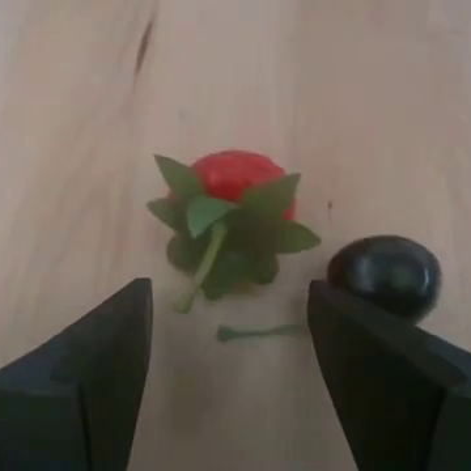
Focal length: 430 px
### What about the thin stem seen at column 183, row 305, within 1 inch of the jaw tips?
Yep

